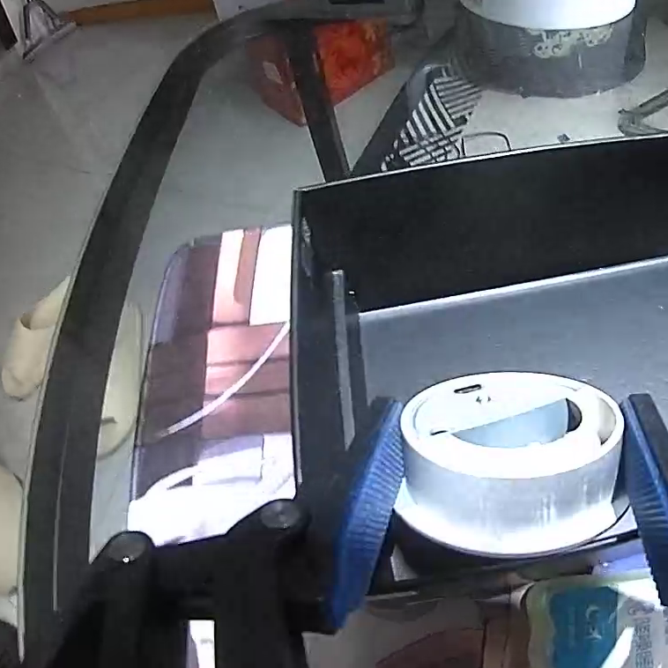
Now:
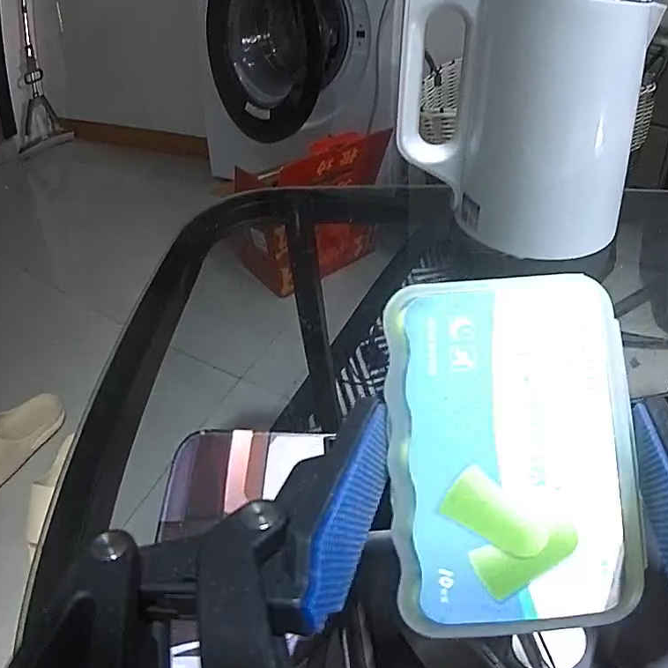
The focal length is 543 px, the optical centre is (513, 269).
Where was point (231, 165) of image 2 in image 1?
[236, 6]
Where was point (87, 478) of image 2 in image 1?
[85, 321]
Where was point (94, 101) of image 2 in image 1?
out of view
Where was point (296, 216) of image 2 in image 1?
[292, 23]
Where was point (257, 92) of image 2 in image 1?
out of view
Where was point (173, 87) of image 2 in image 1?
out of view
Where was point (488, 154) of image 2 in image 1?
out of view
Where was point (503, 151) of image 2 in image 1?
out of view
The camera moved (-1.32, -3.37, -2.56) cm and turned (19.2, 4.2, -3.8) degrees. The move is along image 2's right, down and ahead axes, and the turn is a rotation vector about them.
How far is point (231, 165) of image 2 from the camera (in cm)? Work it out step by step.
Same point in image 1: (236, 6)
Lens distortion: too large to triangulate
Depth ≈ 131.7 cm
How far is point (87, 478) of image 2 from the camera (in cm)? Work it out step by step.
Same point in image 1: (85, 321)
Lens distortion: too large to triangulate
Depth ≈ 20.9 cm
